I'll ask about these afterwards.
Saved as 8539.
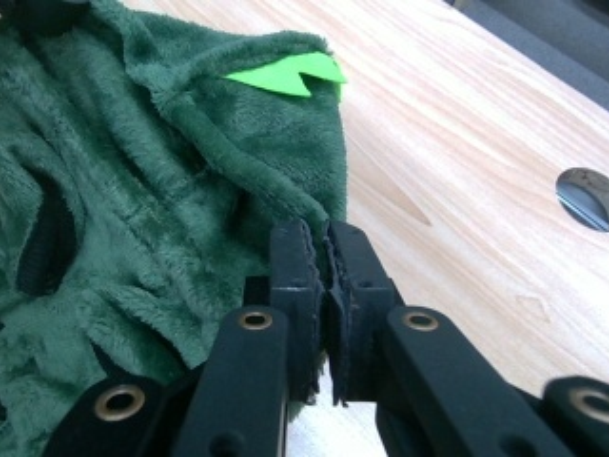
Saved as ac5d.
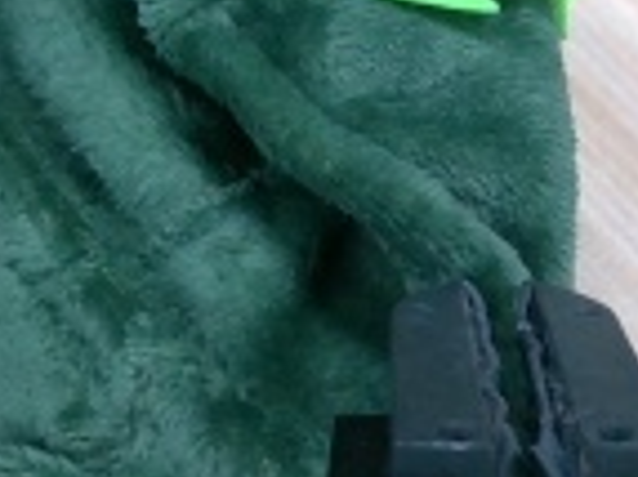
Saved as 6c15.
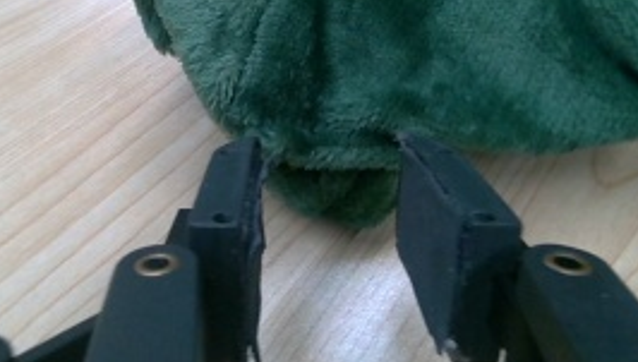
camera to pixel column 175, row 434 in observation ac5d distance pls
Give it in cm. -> ~11.0 cm
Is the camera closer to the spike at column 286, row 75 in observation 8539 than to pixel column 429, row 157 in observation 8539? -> yes
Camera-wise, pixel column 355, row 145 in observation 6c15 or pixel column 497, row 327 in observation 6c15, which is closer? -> pixel column 497, row 327 in observation 6c15
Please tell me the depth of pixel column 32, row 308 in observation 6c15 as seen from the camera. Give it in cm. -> ~14.0 cm
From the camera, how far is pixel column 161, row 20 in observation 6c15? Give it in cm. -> ~12.9 cm
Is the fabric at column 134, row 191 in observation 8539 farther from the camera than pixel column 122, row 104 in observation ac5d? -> no
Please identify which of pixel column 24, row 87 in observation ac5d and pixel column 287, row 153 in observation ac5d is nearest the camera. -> pixel column 287, row 153 in observation ac5d
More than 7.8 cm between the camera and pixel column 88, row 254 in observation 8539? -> yes
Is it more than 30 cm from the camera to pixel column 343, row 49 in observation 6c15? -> no
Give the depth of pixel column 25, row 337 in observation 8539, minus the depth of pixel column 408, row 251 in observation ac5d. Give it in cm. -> 4.9 cm
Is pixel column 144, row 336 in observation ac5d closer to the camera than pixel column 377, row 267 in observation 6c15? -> yes
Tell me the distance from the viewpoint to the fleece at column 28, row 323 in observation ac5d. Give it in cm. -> ~12.8 cm
